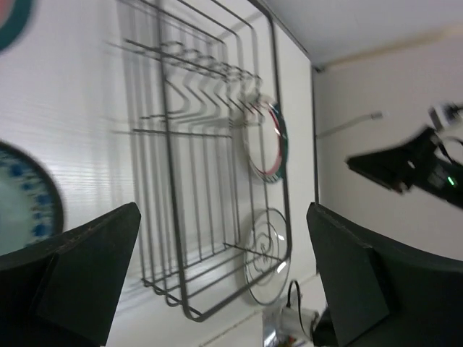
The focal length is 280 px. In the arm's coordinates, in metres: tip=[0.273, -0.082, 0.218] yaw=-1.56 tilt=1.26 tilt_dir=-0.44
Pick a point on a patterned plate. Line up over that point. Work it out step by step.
Patterned plate: pixel (22, 206)
Spot straight below the gripper: (51, 213)
Gap right in the image ~ -0.023 m
Gap up in the image ~ 0.006 m
Image right, in the arm's axes = (cos(yaw), sin(yaw)) = (cos(-1.56), sin(-1.56)) = (0.011, -1.000)
Image up, in the arm's axes = (-sin(yaw), cos(yaw)) = (1.000, 0.011)
Move = gap right * image right + gap up * image up = -0.023 * (0.011, -1.000) + 0.006 * (1.000, 0.011) = (0.006, 0.023) m
Goal = tip + move = (0.273, -0.082) + (0.006, 0.023) = (0.279, -0.059) m
Distance to move = sqrt(0.006**2 + 0.023**2) = 0.024 m
Lined up to begin with (within 0.02 m)? 0.024 >= 0.02, so no
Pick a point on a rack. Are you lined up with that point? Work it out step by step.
Rack: pixel (210, 166)
Spot straight below the gripper: (51, 213)
Gap right in the image ~ 0.243 m
Gap up in the image ~ 0.081 m
Image right, in the arm's axes = (cos(yaw), sin(yaw)) = (cos(-1.56), sin(-1.56)) = (0.011, -1.000)
Image up, in the arm's axes = (-sin(yaw), cos(yaw)) = (1.000, 0.011)
Move = gap right * image right + gap up * image up = 0.243 * (0.011, -1.000) + 0.081 * (1.000, 0.011) = (0.084, -0.242) m
Goal = tip + move = (0.273, -0.082) + (0.084, -0.242) = (0.357, -0.324) m
Distance to move = sqrt(0.084**2 + (-0.242)**2) = 0.256 m
Lined up (within 0.02 m)? 0.256 >= 0.02, so no
